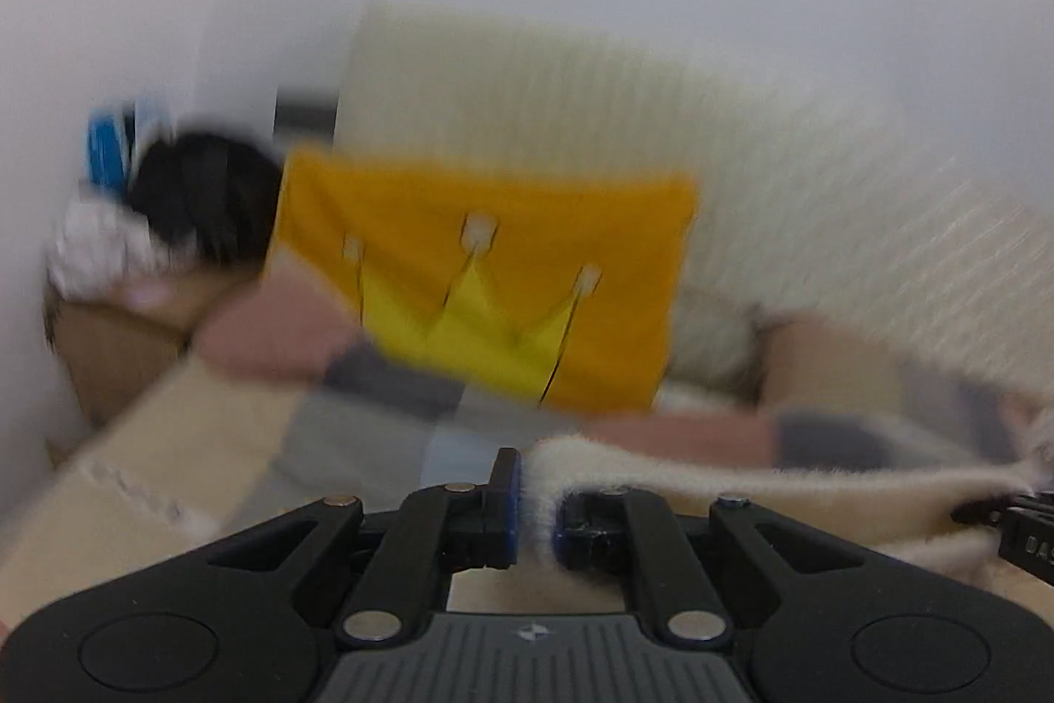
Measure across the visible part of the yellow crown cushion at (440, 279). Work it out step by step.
True size ≈ 51.3 cm
Endpoints: (314, 270), (673, 298)
Size in the image = √((673 - 314)² + (298 - 270)²) = 360 px
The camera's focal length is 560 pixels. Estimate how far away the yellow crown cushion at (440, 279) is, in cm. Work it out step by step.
Depth = focal length · true size / size in the image = 560 · 51.3 / 360 = 79.8 cm
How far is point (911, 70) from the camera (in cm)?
73.5
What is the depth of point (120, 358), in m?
0.716
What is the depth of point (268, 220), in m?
0.896
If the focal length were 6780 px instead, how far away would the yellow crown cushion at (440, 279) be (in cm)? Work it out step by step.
Depth = focal length · true size / size in the image = 6780 · 51.3 / 360 = 966.1 cm
